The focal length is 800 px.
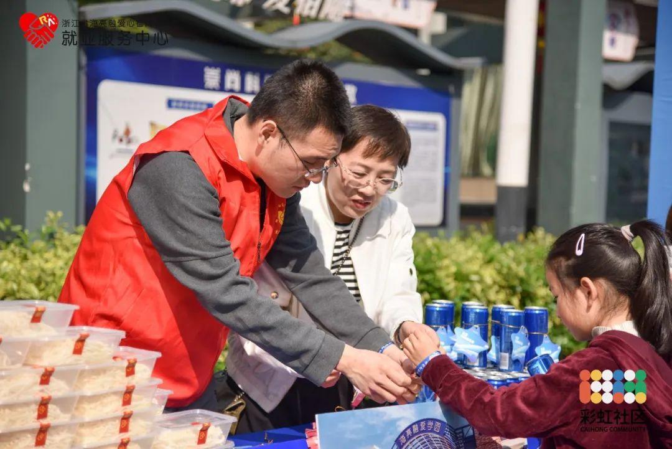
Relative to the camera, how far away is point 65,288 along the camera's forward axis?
7.17 feet

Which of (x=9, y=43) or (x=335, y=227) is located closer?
(x=335, y=227)

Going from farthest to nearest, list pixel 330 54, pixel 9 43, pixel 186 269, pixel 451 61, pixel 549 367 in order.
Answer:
pixel 330 54, pixel 451 61, pixel 9 43, pixel 549 367, pixel 186 269

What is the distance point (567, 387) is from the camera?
199cm

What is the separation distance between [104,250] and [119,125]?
132 inches

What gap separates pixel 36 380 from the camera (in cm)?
168

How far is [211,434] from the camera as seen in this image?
1984mm

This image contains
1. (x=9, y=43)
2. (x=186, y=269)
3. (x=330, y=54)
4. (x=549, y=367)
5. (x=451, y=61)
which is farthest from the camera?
(x=330, y=54)

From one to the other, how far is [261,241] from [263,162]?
0.78 feet

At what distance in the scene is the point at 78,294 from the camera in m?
2.10

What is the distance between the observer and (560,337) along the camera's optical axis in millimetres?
4113

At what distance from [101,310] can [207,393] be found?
0.50 m

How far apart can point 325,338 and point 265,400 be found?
56 centimetres

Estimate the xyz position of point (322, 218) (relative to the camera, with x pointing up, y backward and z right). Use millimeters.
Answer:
(21, -2727, -46)

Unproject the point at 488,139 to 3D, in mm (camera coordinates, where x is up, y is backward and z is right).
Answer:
(1223, -11422, 2191)

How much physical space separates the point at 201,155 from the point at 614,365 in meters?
1.17

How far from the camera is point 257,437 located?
2.40 metres

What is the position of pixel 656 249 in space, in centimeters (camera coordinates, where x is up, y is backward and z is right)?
(-7, -214, 86)

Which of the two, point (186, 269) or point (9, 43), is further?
point (9, 43)

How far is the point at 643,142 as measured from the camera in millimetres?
10219

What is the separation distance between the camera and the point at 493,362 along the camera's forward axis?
2.67 m

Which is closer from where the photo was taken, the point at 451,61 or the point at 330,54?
the point at 451,61

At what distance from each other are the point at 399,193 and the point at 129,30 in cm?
266
